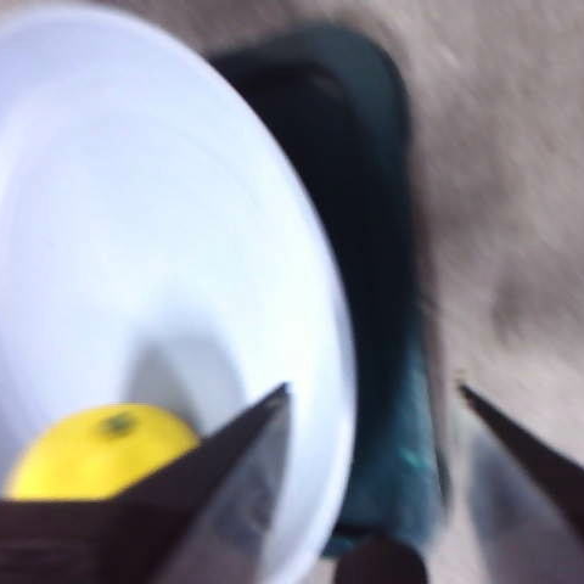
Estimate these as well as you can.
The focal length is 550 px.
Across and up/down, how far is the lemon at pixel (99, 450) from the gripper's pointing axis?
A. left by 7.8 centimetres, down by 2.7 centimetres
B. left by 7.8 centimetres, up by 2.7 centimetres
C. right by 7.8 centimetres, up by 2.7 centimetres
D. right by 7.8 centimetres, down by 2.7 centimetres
A. left by 7.8 centimetres, down by 2.7 centimetres
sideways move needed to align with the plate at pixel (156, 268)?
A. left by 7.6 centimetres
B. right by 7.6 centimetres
A. left by 7.6 centimetres
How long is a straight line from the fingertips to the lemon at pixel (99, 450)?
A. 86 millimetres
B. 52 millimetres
A. 86 millimetres
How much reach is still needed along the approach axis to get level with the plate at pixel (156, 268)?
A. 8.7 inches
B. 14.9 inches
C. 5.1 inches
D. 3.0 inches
D. 3.0 inches
